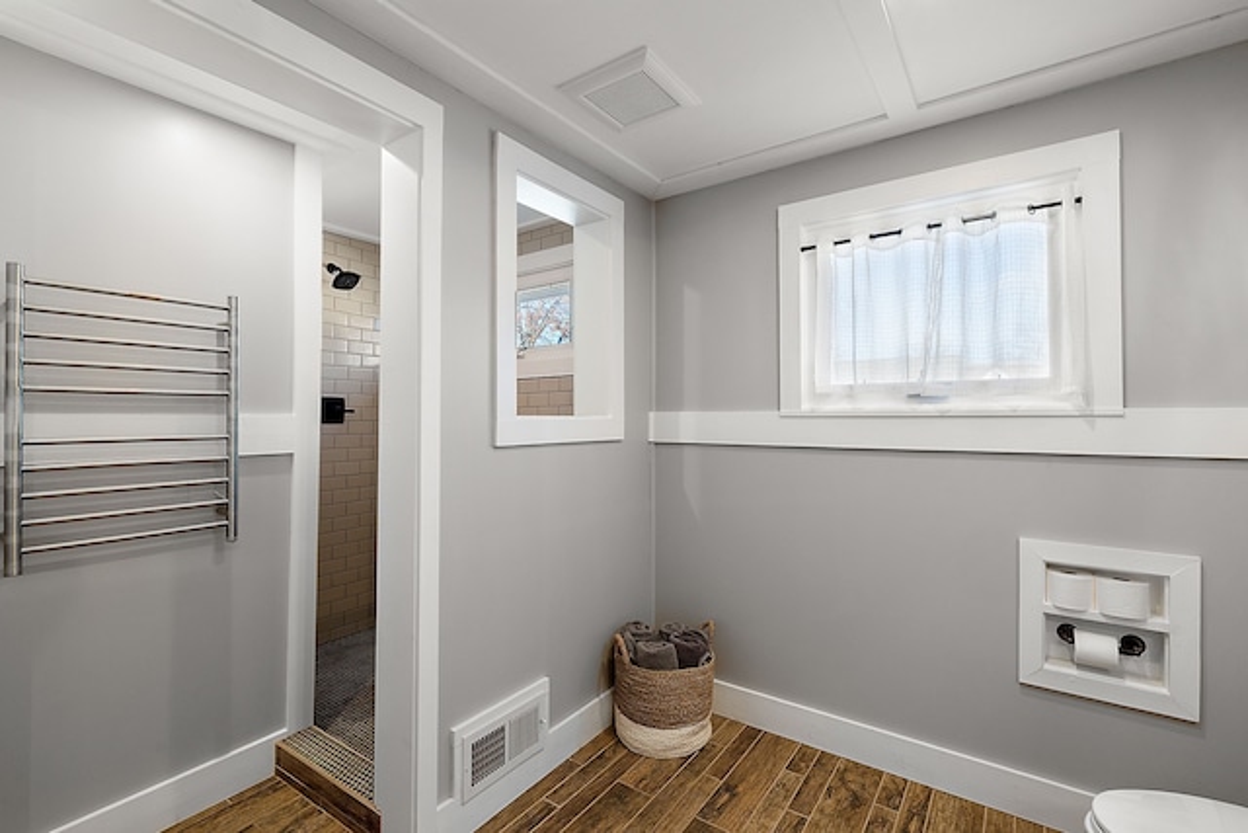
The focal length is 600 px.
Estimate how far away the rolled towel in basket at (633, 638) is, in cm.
251.8
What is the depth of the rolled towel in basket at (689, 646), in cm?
243.4
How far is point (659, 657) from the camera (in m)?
2.34
